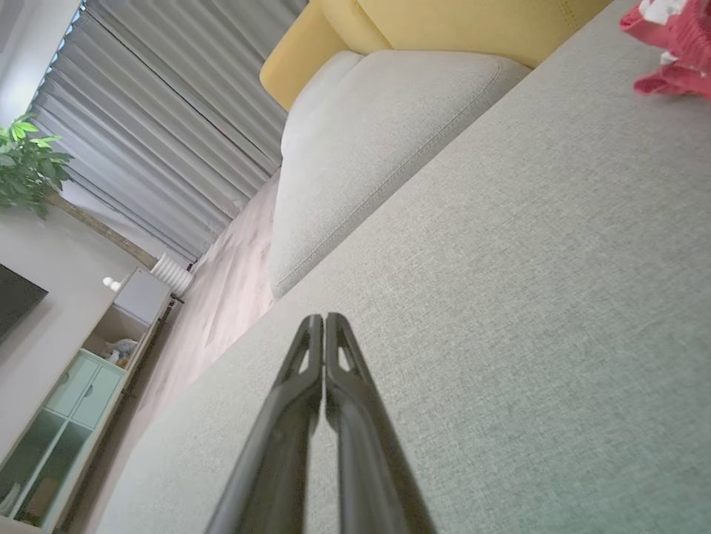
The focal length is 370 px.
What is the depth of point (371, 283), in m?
0.324
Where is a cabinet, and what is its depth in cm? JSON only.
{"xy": [69, 401], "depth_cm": 201.3}
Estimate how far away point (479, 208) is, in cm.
27.4
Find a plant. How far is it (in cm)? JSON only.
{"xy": [17, 163], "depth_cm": 274.1}
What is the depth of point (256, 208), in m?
3.235
